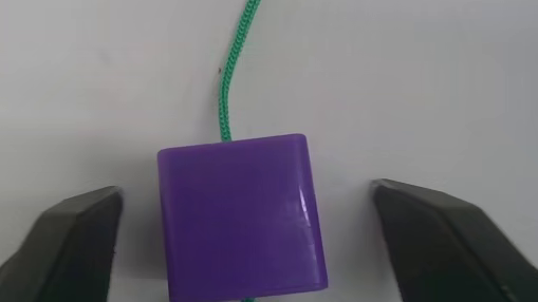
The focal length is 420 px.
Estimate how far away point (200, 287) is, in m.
0.08
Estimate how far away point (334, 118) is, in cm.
10.6
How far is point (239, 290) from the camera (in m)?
0.08
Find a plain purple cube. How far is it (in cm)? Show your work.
Position in the image: (243, 239)
Opposite edges: (231, 142), (249, 297)
Apparent size = sqrt((249 - 231)**2 + (297 - 142)**2) = 156 px
Real size ~ 3.0 cm
Depth = focal length * real size / apparent size = 420 * 3.0 / 156 = 8.1 cm
